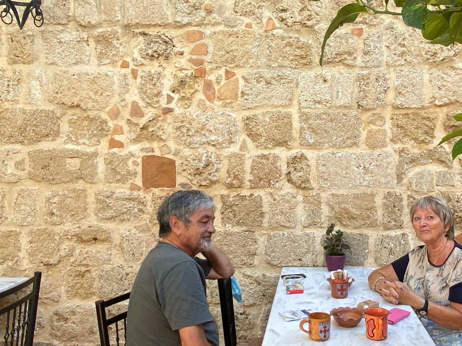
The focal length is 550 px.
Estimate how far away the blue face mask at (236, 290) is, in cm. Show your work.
Endpoints: (234, 275), (237, 302)
Real span ≈ 13.7 cm
Span in pixels = sqrt((237 - 234)^2 + (302 - 275)^2) = 27 px
Depth = focal length * real span / span in pixels = 550 * 13.7 / 27 = 279.1 cm
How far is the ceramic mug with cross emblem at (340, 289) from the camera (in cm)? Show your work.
Endpoints: (326, 279), (354, 279)
Real span ≈ 12.4 cm
Span in pixels = 354 - 326 = 28 px
Depth = focal length * real span / span in pixels = 550 * 12.4 / 28 = 243.6 cm
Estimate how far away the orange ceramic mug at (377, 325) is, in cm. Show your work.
Endpoints: (376, 307), (376, 340)
Real span ≈ 12.0 cm
Span in pixels = 340 - 307 = 33 px
Depth = focal length * real span / span in pixels = 550 * 12.0 / 33 = 200.0 cm
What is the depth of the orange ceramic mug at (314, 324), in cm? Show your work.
Endpoints: (299, 326), (330, 326)
Real span ≈ 11.2 cm
Span in pixels = 330 - 299 = 31 px
Depth = focal length * real span / span in pixels = 550 * 11.2 / 31 = 198.7 cm
